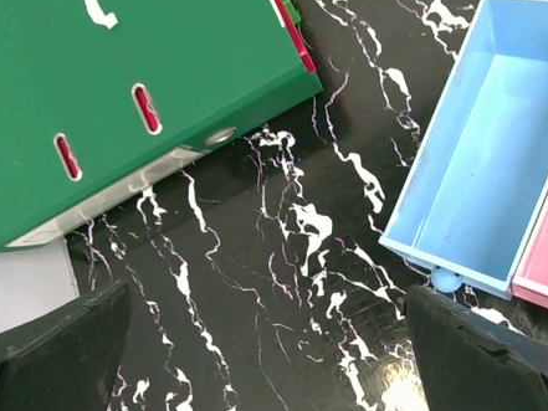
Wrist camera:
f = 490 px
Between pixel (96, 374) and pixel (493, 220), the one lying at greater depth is pixel (493, 220).
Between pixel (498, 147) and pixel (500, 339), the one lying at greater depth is pixel (498, 147).
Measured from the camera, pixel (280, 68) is 34.0 centimeters away.
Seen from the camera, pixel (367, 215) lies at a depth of 37.0 centimeters.
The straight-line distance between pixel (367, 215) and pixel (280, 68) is 12.6 centimeters.
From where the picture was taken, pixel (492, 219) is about 33.2 centimeters away.
